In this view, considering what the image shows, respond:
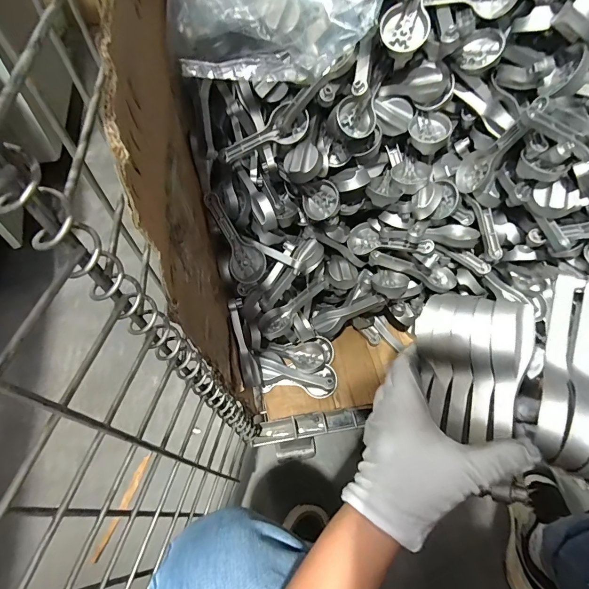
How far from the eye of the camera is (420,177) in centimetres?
55.7

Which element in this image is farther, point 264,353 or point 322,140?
point 264,353

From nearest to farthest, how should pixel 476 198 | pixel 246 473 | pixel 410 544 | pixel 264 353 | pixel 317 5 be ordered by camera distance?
pixel 410 544, pixel 317 5, pixel 476 198, pixel 264 353, pixel 246 473

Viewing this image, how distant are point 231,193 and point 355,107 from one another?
8.66 inches

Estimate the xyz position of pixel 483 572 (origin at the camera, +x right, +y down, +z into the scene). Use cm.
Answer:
(31.3, 46.2, 61.4)

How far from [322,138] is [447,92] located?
0.182 meters

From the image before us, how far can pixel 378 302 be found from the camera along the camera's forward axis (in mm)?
590

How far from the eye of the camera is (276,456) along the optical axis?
2.241 ft

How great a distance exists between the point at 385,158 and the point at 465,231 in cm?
17.0

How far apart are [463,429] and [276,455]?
1.578ft

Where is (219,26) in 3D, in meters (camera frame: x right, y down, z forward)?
(-0.090, -0.325, 0.448)

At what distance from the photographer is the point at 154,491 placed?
0.720 m

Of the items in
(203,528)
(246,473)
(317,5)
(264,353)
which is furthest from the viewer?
(246,473)

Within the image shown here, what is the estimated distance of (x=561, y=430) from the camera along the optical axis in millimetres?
227

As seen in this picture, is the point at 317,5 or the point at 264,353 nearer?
the point at 317,5

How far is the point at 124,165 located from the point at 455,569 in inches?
30.36

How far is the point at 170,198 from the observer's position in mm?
357

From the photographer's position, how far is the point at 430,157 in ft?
1.858

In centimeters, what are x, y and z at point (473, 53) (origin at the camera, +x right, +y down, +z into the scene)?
(23.8, -32.1, 49.3)

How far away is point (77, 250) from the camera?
0.635 feet

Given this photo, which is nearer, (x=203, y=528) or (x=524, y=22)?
(x=203, y=528)

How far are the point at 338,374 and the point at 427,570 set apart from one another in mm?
358

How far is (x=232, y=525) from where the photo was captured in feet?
0.994
